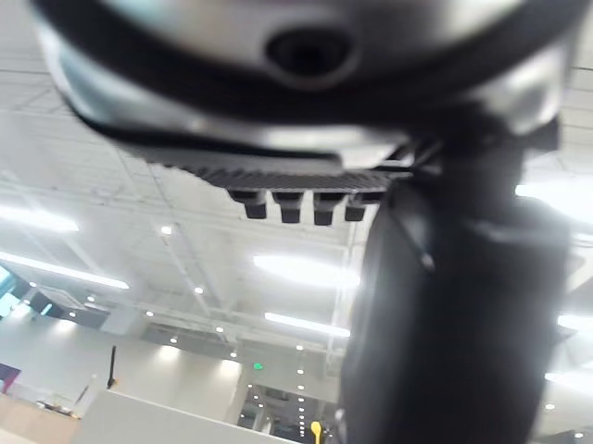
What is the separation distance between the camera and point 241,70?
0.132 ft

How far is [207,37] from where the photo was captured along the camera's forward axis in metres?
0.04

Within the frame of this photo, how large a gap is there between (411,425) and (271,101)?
55 millimetres

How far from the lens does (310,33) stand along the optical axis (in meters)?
0.04

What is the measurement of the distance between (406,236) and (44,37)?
0.06 metres

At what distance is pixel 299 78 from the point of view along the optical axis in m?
0.04

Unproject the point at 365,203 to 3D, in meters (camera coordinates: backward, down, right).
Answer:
(-0.094, -0.012, 0.020)

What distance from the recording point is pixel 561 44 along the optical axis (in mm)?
35

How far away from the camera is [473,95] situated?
3.8 cm

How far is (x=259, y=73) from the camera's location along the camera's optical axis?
0.04 metres

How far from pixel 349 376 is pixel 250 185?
0.149ft

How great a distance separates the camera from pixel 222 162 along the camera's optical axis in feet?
0.17

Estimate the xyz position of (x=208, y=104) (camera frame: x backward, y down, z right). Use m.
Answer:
(-0.042, -0.020, -0.015)

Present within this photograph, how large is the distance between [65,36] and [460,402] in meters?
0.08

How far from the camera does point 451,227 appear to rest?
4.2 cm

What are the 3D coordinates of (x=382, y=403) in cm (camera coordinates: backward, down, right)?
(-4.6, 2.7, 1.2)

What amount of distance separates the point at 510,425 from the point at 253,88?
65 mm
